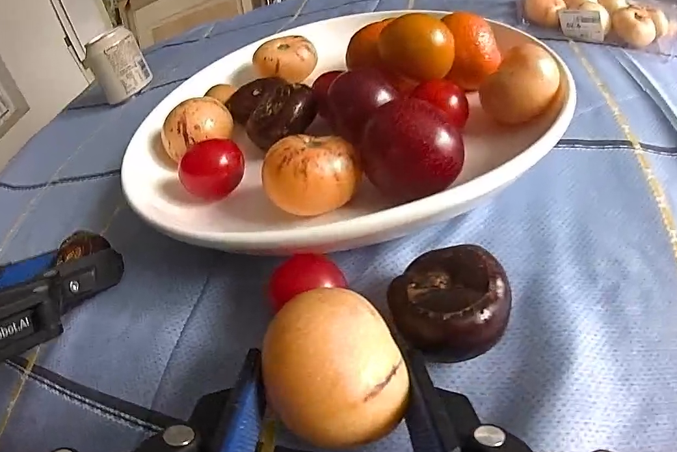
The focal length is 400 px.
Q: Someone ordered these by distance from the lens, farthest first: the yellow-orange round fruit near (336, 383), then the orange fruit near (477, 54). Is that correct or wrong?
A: Wrong.
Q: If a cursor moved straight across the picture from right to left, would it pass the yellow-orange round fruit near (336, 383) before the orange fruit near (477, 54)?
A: No.
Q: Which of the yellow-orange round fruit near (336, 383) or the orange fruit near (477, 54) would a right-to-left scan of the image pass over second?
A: The yellow-orange round fruit.
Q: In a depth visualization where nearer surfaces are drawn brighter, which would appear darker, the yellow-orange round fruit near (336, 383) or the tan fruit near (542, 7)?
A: The tan fruit.
